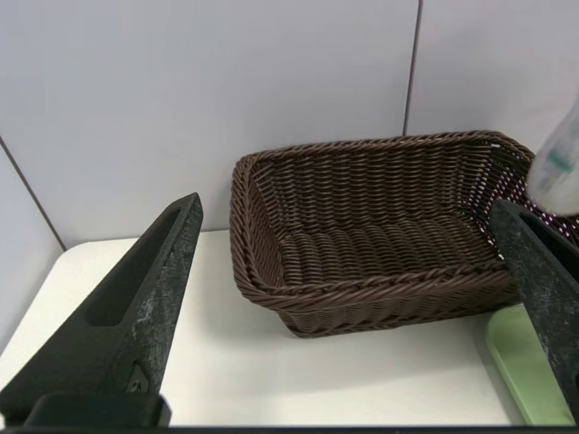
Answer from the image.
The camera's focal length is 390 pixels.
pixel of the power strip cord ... Not visible.
